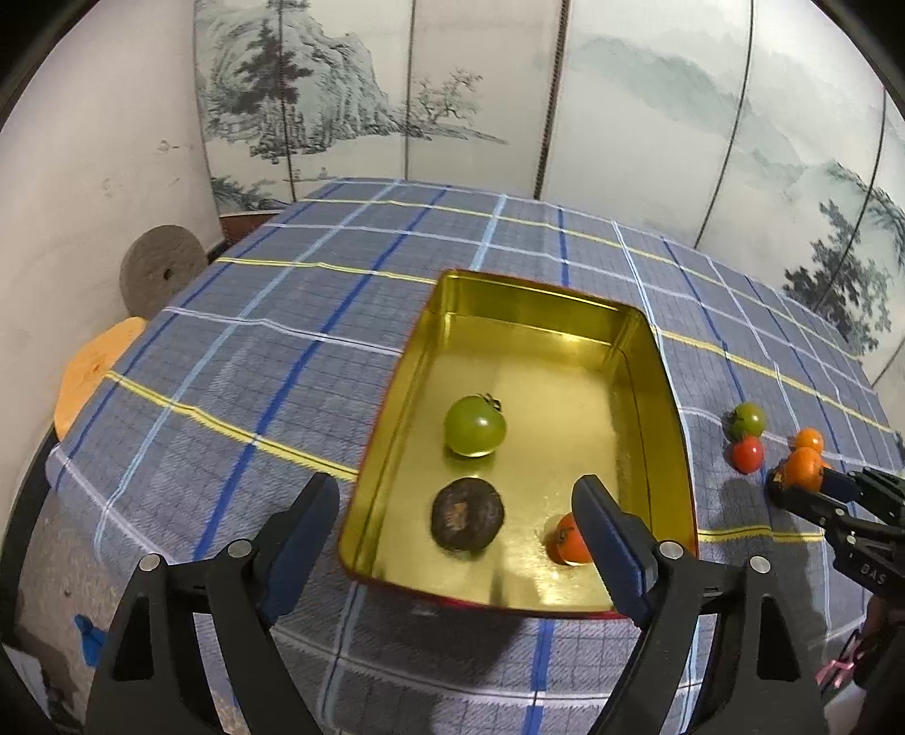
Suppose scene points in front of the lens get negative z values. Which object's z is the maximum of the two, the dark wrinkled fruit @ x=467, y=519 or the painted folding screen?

the dark wrinkled fruit

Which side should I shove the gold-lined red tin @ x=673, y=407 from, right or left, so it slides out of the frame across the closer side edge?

left

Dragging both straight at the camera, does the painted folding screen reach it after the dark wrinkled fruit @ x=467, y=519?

yes

